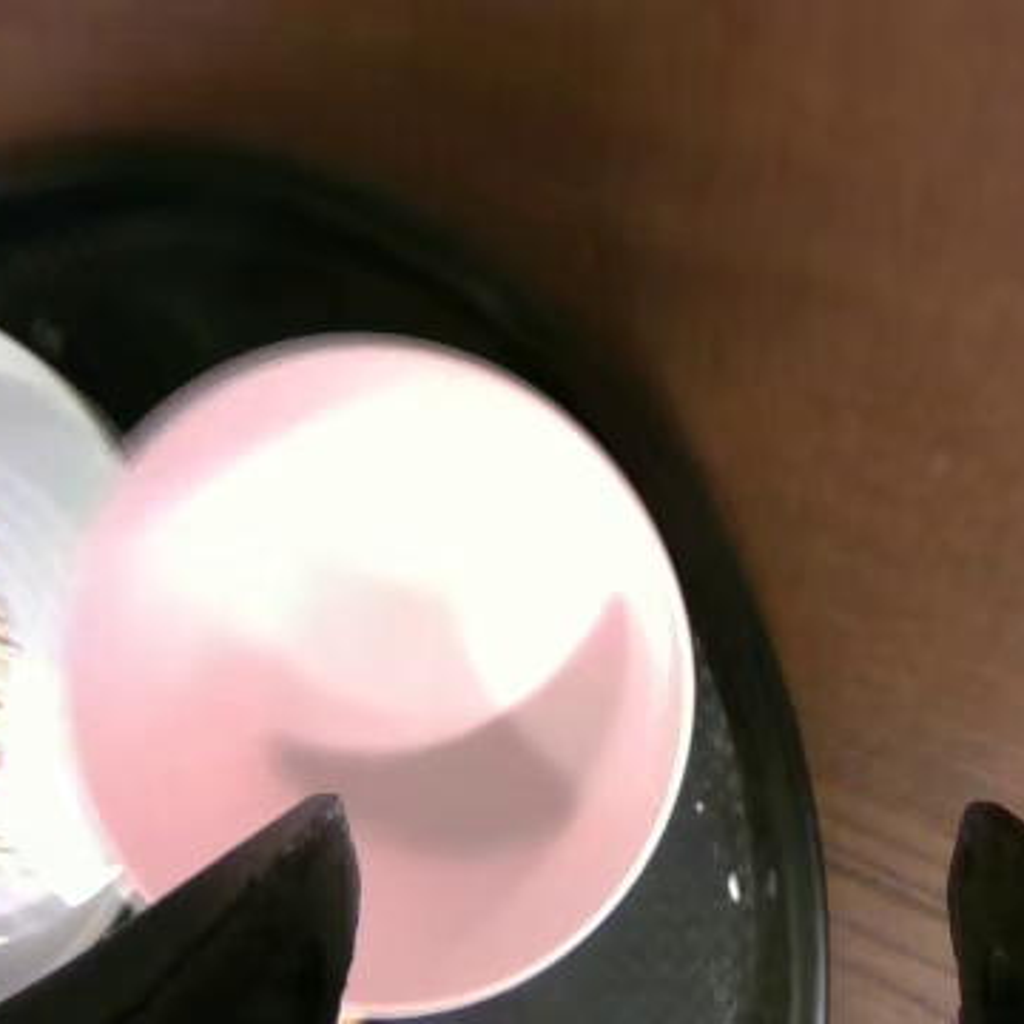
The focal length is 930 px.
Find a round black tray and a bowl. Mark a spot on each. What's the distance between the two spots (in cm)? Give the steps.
Round black tray: pixel (149, 257), depth ≈ 23.4 cm
Bowl: pixel (382, 627), depth ≈ 21.5 cm
Difference in the image plane ≈ 11.3 cm
Depth difference = 23.4 − 21.5 = 1.9 cm
Total distance = √(difference in the image plane² + depth difference²) = √(11.3² + 1.9²) = 11.5 cm
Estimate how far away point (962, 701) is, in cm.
19.2
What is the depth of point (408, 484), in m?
0.206
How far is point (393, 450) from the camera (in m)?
0.197
